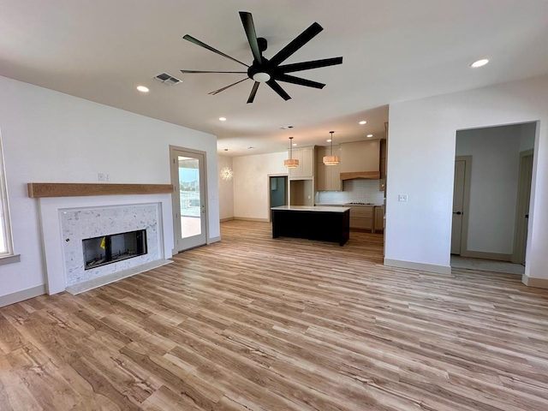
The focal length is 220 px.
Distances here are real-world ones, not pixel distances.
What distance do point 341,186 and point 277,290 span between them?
5.34 m

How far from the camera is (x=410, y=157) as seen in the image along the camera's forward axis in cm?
380

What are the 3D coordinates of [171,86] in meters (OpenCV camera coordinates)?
(-1.44, -1.69, 3.10)

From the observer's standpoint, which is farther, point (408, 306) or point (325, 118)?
point (325, 118)

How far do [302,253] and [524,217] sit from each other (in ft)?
13.4

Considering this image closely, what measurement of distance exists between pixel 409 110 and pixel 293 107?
1.99 metres

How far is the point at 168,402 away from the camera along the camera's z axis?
4.95ft

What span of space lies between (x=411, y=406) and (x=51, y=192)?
4599 mm

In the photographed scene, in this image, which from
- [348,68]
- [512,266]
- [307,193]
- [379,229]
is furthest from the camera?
[307,193]

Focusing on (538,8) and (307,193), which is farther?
(307,193)

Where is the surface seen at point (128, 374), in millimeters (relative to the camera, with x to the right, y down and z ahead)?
(-1156, 1339, 1741)

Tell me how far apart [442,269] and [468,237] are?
61.9 inches

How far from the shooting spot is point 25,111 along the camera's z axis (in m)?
2.96

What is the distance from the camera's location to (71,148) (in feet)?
11.1

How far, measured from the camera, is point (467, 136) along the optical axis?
4.44 m

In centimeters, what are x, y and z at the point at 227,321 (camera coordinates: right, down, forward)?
(-51, 128, 242)

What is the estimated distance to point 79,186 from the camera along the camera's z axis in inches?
132

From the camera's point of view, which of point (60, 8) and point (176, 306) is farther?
point (176, 306)

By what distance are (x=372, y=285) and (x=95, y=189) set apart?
457 centimetres

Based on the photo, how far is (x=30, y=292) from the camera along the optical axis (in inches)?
118

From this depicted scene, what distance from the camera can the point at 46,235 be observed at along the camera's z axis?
10.2 ft

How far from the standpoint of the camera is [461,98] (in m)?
3.41

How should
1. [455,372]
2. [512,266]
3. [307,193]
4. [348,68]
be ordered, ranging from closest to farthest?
[455,372]
[348,68]
[512,266]
[307,193]
